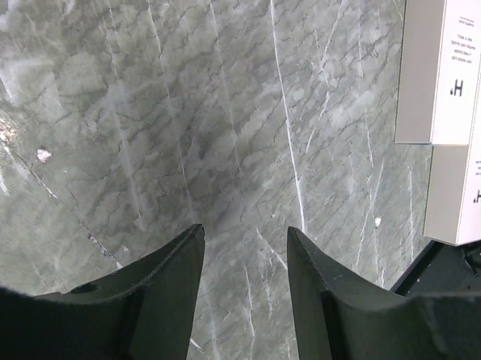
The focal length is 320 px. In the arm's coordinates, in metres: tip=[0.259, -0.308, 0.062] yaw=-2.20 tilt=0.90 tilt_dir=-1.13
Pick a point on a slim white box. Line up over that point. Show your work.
Slim white box: pixel (442, 39)
Spot straight below the gripper: (205, 215)
Error right in the image: about 0.169 m
Error up in the image: about 0.122 m
Image right, in the arm's axes = (cos(yaw), sin(yaw)) = (cos(-2.20), sin(-2.20)) = (-0.589, -0.808)
Image up, in the arm's axes = (-sin(yaw), cos(yaw)) = (0.808, -0.589)
Move = error right * image right + error up * image up = 0.169 * (-0.589, -0.808) + 0.122 * (0.808, -0.589) = (-0.001, -0.208) m
Goal = tip + move = (0.259, -0.308) + (-0.001, -0.208) = (0.258, -0.516) m
Length of the move = sqrt((-0.001)^2 + (-0.208)^2) = 0.208 m
Already lined up (within 0.02 m)? 0.208 >= 0.02, so no
